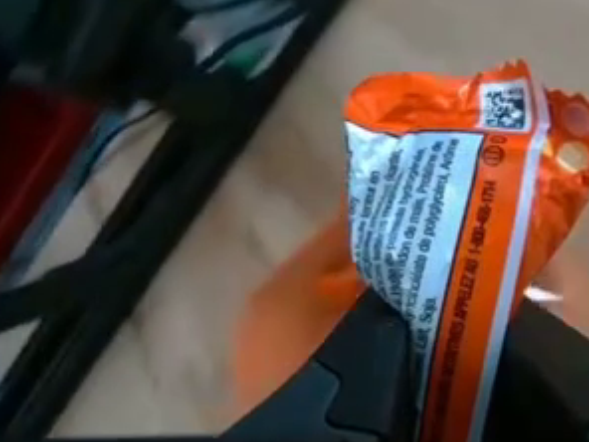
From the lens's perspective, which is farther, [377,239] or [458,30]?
[458,30]

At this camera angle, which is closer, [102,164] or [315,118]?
[315,118]

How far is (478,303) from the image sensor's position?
0.08 m

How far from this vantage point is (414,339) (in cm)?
8.4

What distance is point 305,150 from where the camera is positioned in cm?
41.8

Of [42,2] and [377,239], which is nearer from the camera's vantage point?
[377,239]

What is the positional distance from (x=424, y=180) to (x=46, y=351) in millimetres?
536

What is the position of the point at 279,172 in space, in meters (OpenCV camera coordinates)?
(-0.008, -0.032, 0.431)

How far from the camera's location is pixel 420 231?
84 mm

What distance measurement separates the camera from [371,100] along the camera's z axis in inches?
3.85

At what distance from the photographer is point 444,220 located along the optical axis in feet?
0.27

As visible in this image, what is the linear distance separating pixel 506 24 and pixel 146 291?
1.070ft

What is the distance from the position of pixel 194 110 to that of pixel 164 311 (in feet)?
0.48

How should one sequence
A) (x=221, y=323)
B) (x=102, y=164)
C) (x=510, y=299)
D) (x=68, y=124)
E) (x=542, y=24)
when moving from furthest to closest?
(x=68, y=124), (x=102, y=164), (x=221, y=323), (x=542, y=24), (x=510, y=299)

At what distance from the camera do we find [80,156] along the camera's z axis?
212.7 centimetres

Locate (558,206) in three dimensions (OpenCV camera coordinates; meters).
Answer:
(0.034, -0.002, 0.080)

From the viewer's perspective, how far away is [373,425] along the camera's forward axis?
0.201ft

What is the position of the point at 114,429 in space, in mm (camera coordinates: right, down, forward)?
(-124, 146, 481)

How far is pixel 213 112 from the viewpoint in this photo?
0.45 m

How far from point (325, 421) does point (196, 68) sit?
0.41 meters

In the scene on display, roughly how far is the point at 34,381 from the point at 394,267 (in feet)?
1.79

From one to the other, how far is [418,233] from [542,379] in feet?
0.08

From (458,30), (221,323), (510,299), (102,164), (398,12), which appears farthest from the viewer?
(102,164)
